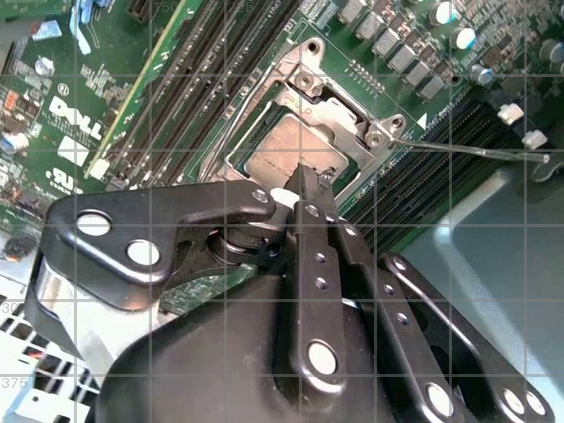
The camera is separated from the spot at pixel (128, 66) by 16.0 cm.
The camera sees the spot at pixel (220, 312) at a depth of 6.9 cm.
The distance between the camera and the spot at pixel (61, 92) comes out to 16.5 cm.
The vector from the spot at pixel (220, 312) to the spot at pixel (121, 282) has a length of 2.0 cm.
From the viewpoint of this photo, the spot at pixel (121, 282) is 6.4 cm away.
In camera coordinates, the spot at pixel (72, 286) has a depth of 6.8 cm.
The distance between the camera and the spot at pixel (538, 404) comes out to 8.3 cm.
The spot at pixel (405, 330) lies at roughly 8.0 cm from the camera.
